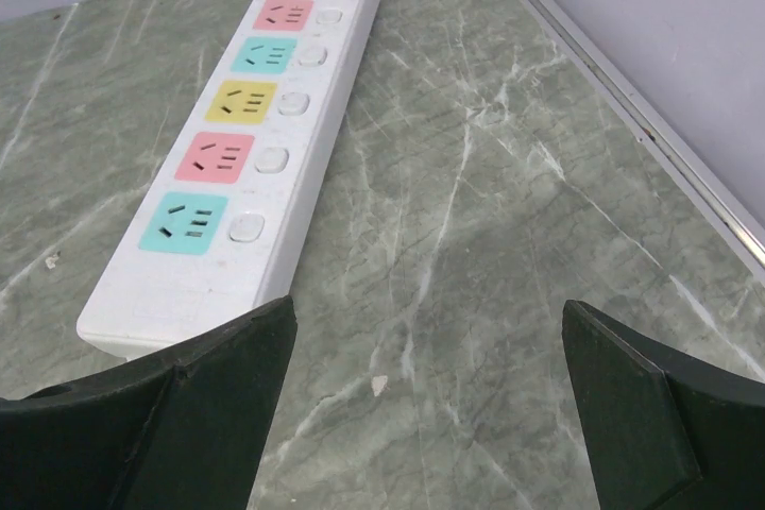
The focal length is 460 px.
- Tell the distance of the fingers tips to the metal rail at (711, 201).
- 198 mm.
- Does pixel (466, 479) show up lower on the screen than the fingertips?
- Yes.
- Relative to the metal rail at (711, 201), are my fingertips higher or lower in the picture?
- Lower.
